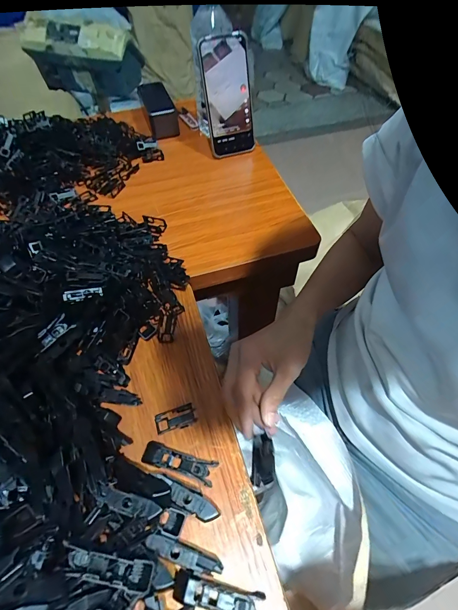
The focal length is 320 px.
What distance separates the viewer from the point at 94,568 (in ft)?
0.755

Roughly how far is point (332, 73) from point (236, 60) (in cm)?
181.3

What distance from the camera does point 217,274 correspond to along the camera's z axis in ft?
1.437

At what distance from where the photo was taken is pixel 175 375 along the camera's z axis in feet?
1.143

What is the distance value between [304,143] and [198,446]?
5.611 ft

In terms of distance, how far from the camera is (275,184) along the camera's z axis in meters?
0.527

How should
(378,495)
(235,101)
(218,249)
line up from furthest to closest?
(235,101) > (218,249) > (378,495)

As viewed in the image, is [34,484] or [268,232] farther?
[268,232]

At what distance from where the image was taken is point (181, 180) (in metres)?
0.540

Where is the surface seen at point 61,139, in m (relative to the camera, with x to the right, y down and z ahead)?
(-0.277, -0.274, 0.528)

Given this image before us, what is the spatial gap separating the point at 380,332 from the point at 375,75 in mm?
2183

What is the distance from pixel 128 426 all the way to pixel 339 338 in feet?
0.862

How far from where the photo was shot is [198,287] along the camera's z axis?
0.445 metres

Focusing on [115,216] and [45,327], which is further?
[115,216]

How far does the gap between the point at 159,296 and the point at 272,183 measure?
28.4cm

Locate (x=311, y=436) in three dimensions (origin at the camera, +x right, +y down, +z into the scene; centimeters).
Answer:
(9.3, 14.9, 36.1)

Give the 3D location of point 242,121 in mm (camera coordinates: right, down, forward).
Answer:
(24, -313, 545)

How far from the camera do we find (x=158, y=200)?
1.684ft

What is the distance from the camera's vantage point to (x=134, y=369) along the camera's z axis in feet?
1.151

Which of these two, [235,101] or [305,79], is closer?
[235,101]

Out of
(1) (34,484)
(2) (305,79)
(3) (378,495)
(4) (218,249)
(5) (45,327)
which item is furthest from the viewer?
(2) (305,79)

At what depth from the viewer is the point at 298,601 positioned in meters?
0.322

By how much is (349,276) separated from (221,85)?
0.365 m
